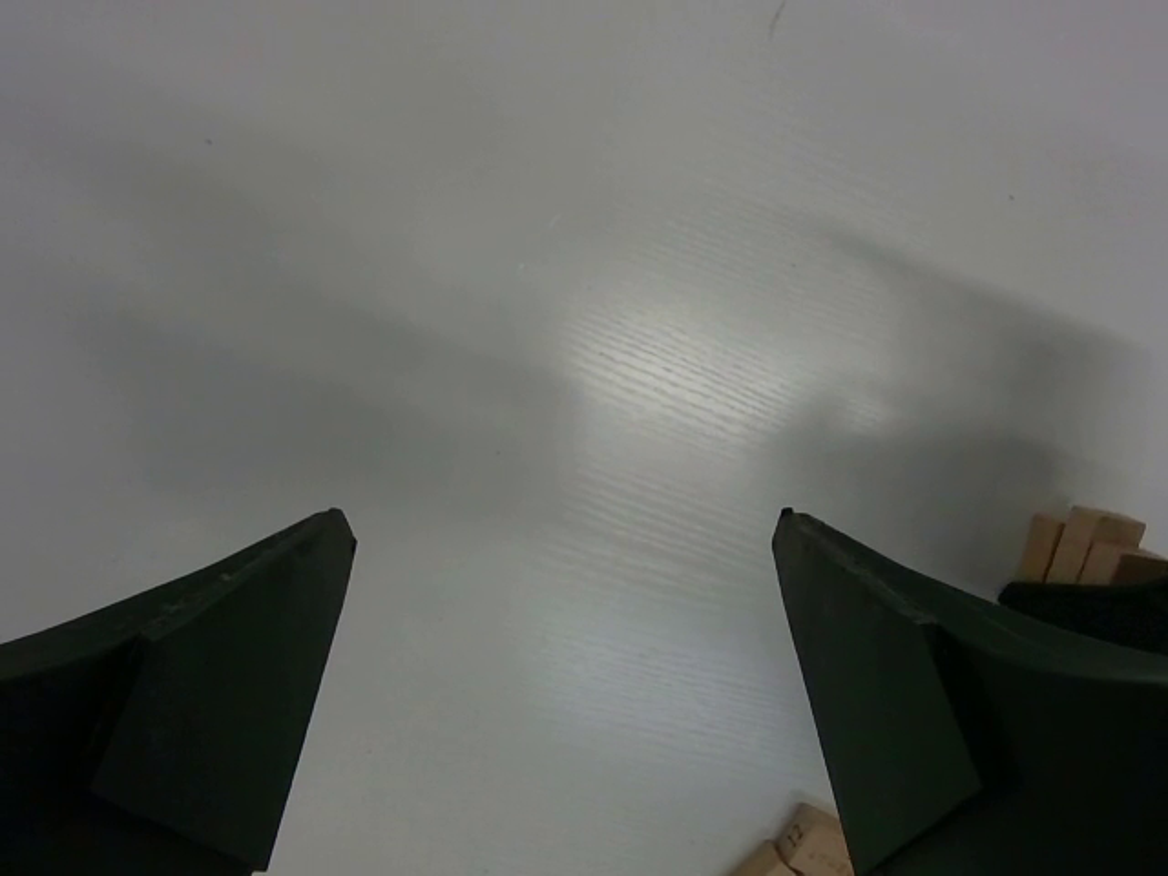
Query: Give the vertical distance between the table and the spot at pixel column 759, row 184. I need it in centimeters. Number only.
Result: 0.0
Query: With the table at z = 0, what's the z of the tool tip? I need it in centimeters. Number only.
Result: 13.7
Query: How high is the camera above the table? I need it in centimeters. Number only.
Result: 28.0
